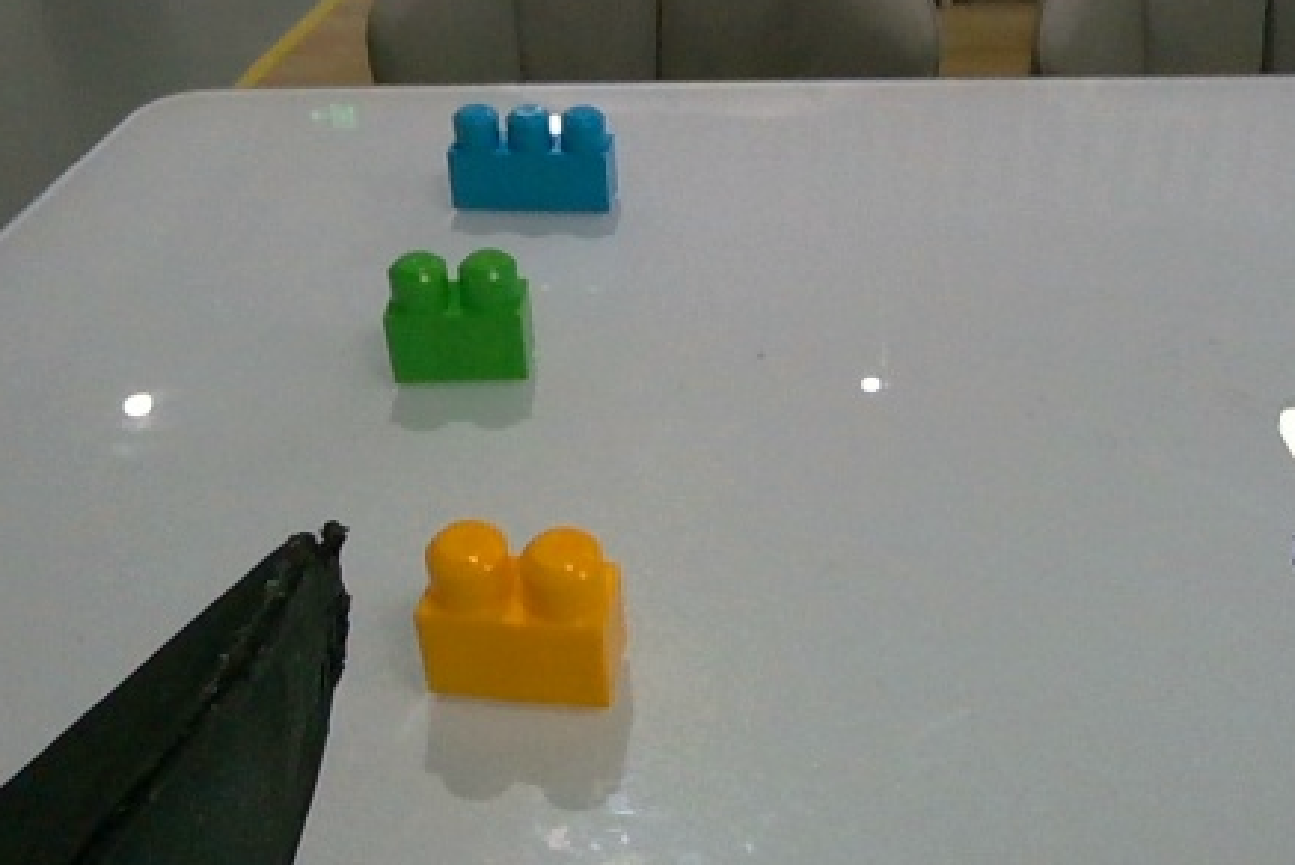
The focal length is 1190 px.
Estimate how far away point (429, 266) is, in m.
0.538
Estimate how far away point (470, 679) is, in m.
0.394
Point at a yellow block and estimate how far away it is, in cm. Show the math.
Pixel: (521, 610)
Opposite edges: (420, 606), (621, 621)
Size in the image = sqrt((621 - 420)^2 + (621 - 606)^2) = 202 px
Physical size ≈ 6.5 cm
Depth = focal length * physical size / size in the image = 1190 * 6.5 / 202 = 38.3 cm
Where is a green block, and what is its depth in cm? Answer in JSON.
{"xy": [458, 319], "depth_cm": 53.7}
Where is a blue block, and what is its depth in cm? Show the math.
Pixel: (533, 159)
Opposite edges: (449, 160), (613, 160)
Size in the image = 613 - 449 = 164 px
Physical size ≈ 9.7 cm
Depth = focal length * physical size / size in the image = 1190 * 9.7 / 164 = 70.4 cm
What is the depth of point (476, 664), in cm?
39.0
